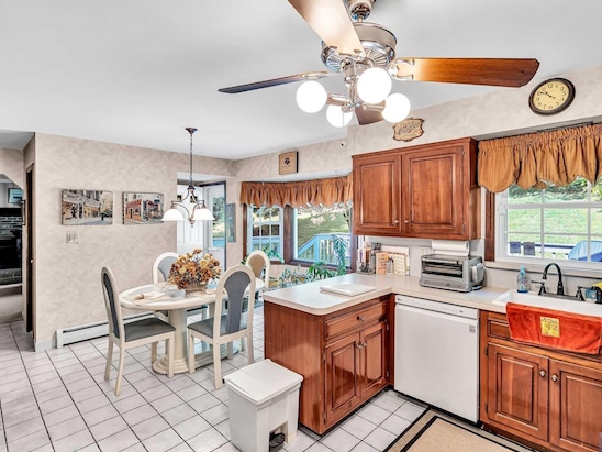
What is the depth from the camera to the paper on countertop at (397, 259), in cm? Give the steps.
Edges: (395, 245), (395, 274)
Actual size across the line of sight ≈ 27.7 cm
Size in the image = 274 - 245 = 29 px
Focal length ≈ 340 px
Distance = focal length · actual size / size in the image = 340 · 27.7 / 29 = 324.8 cm
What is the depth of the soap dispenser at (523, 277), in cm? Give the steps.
Edges: (522, 265), (523, 293)
Actual size across the line of sight ≈ 20.6 cm
Size in the image = √((523 - 522)² + (293 - 265)²) = 28 px
Distance = focal length · actual size / size in the image = 340 · 20.6 / 28 = 250.1 cm
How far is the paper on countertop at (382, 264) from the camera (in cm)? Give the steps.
Edges: (381, 251), (381, 274)
Actual size across the line of sight ≈ 22.6 cm
Size in the image = 274 - 251 = 23 px
Distance = focal length · actual size / size in the image = 340 · 22.6 / 23 = 334.1 cm
